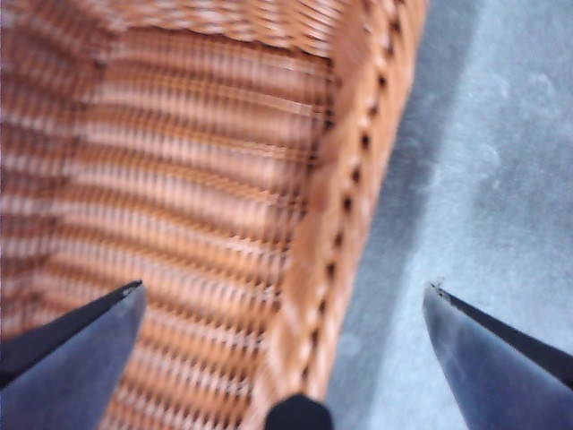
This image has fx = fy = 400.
**distance camera the spot at pixel (x=535, y=336)
(in cm) Answer in a sentence.**
From the look of it, the spot at pixel (x=535, y=336) is 16.9 cm from the camera.

**What is the distance between the camera and the basket located at (x=180, y=198) in cm? Answer in a sentence.**
Looking through the camera, the basket located at (x=180, y=198) is about 20.8 cm away.

**The spot at pixel (x=53, y=270) — depth in cm? Answer in a sentence.**
From where the picture was taken, the spot at pixel (x=53, y=270) is about 22.1 cm away.

**What's the 3D distance the basket located at (x=180, y=198) to the spot at pixel (x=245, y=108) in cm? Answer in a sentence.**
Measured in 3D, the distance from the basket located at (x=180, y=198) to the spot at pixel (x=245, y=108) is 5.7 cm.

